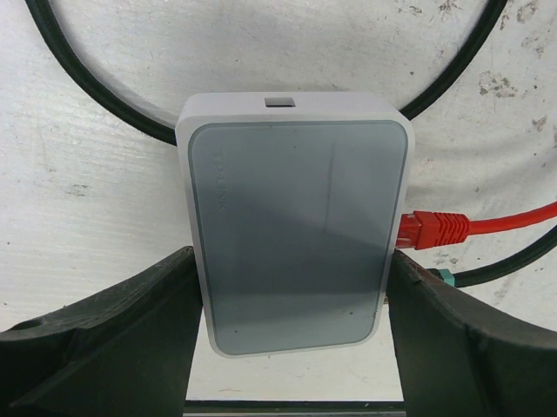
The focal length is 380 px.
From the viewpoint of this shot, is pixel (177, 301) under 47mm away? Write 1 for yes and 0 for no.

0

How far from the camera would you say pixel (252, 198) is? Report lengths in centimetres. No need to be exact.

around 12cm

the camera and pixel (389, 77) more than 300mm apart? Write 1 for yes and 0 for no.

0

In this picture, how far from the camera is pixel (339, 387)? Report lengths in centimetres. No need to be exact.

around 26cm

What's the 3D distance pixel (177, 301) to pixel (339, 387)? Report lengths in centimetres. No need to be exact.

around 19cm

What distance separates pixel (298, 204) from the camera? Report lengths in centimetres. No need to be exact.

around 12cm

